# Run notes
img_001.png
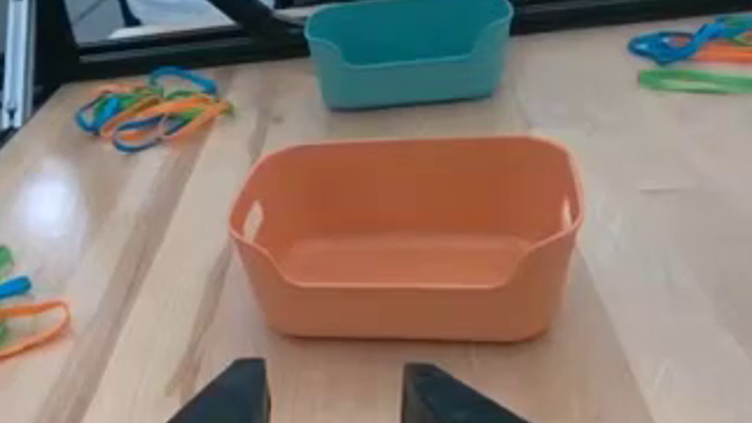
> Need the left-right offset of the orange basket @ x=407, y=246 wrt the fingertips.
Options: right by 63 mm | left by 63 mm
right by 63 mm
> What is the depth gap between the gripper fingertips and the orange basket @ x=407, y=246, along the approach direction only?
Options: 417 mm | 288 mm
288 mm
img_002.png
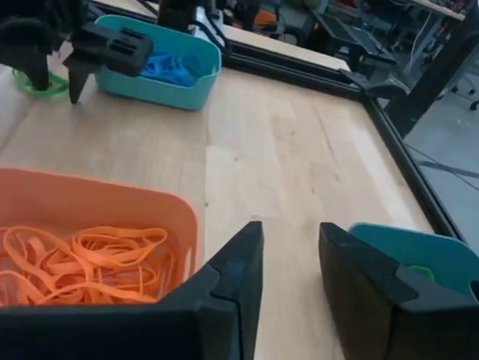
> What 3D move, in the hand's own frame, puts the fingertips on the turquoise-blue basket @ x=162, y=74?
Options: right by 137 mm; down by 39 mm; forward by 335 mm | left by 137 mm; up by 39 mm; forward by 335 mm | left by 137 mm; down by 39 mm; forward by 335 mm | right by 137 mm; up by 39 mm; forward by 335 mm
left by 137 mm; up by 39 mm; forward by 335 mm
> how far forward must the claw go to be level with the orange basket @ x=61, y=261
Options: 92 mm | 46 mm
92 mm
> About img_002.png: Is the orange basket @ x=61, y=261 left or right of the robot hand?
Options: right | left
left
